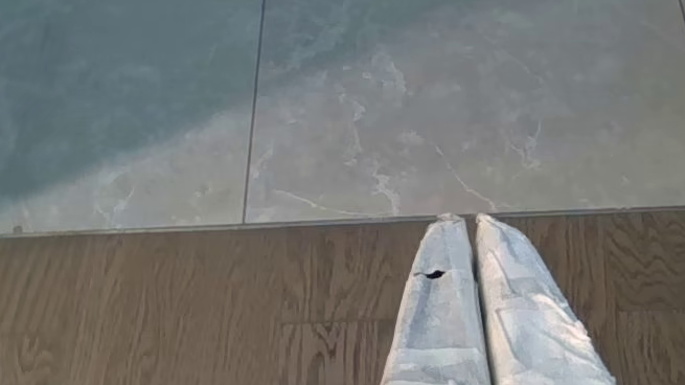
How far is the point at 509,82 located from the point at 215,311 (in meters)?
0.497

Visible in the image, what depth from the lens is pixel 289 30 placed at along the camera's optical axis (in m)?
1.038

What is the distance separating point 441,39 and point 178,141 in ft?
1.295

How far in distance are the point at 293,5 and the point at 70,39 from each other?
12.92 inches

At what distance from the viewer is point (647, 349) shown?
72.2 cm

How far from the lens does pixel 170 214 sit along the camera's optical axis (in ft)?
2.903

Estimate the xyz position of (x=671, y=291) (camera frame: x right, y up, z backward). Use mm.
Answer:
(384, -114, -755)

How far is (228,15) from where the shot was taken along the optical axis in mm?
1066

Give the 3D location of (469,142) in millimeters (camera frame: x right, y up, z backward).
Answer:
(166, 63, -897)

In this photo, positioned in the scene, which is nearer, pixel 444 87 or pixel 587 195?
pixel 587 195

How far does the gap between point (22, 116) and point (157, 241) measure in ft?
0.967

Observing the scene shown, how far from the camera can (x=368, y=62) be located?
0.989m

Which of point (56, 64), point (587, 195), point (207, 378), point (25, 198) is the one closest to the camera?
point (207, 378)

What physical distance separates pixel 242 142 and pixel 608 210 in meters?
0.481

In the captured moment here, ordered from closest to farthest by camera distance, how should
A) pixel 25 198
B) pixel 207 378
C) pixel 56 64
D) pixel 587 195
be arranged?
1. pixel 207 378
2. pixel 587 195
3. pixel 25 198
4. pixel 56 64

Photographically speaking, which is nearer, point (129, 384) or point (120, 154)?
point (129, 384)

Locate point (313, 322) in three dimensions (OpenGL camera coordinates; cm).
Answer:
(-3.4, -15.2, -78.6)

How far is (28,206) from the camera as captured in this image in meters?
0.916

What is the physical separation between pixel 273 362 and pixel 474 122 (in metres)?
0.409

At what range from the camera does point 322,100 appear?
37.77 inches

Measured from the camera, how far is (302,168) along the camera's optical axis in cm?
90.2

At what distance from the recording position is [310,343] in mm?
772

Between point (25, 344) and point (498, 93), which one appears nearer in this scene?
point (25, 344)
